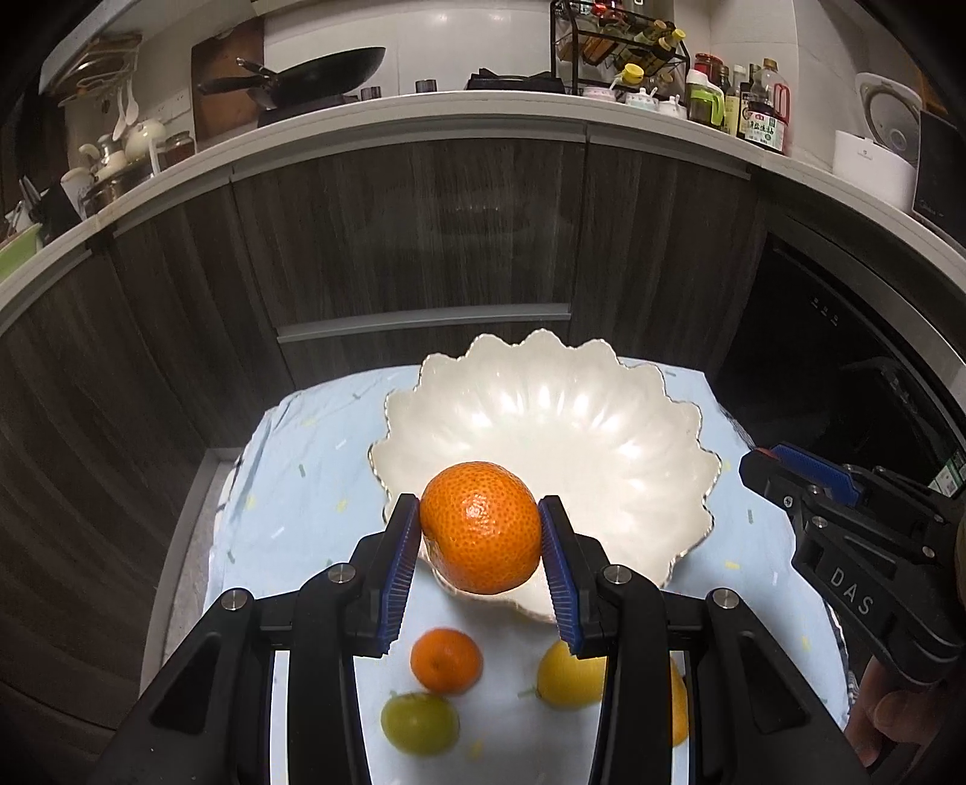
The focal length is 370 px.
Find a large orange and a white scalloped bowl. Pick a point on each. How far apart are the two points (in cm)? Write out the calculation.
Large orange: at (477, 513), depth ≈ 10.2 cm
White scalloped bowl: at (588, 429), depth ≈ 36.4 cm
Offset in the image plane ≈ 11.2 cm
Depth offset = 36.4 - 10.2 = 26.2 cm
Total distance = sqrt(offset in the image plane^2 + depth offset^2) = sqrt(11.2^2 + 26.2^2) = 28.5 cm
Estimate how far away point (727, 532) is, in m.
0.27
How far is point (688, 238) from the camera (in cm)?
56.3
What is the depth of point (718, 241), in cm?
56.3
